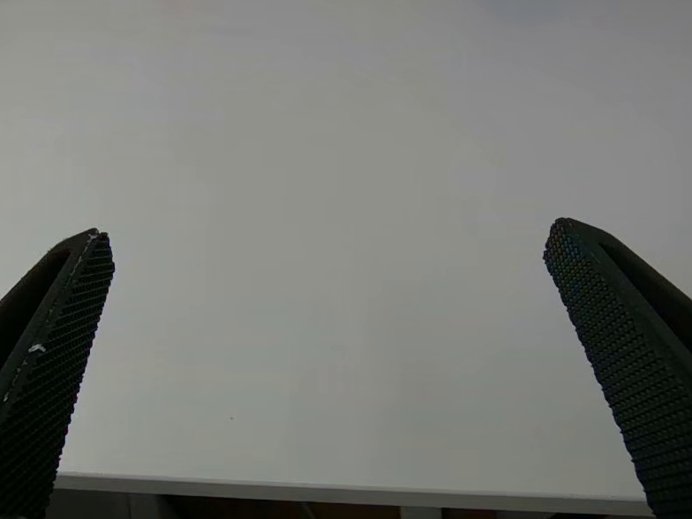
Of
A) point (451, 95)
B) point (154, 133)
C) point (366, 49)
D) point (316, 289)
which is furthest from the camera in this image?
point (366, 49)

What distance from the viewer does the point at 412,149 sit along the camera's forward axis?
1.064 ft

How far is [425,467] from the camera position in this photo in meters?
0.21

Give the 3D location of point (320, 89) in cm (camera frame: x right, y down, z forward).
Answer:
(-1.6, -10.5, 35.8)

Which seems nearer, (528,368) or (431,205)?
(528,368)

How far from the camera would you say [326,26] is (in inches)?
15.89

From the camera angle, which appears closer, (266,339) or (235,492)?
(235,492)

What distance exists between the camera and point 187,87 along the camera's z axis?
357 millimetres

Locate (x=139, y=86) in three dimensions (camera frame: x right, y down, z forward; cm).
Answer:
(-13.2, -11.0, 35.7)

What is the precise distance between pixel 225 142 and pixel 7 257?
13.1 cm

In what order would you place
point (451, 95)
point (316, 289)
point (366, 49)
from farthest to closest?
point (366, 49)
point (451, 95)
point (316, 289)

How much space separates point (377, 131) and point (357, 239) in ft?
0.27

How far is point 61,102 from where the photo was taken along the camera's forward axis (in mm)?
346

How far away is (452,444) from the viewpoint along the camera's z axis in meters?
0.22

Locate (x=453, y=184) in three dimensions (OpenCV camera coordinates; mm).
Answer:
(55, -39, 309)

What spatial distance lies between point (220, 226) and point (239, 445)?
114 millimetres

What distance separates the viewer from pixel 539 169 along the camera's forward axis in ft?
1.04

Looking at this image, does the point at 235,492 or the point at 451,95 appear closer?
the point at 235,492

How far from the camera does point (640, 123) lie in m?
0.34

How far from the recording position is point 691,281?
0.27m

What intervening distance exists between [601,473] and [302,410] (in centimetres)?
11.1

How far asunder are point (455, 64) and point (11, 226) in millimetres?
281

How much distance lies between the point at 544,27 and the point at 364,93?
0.14 metres
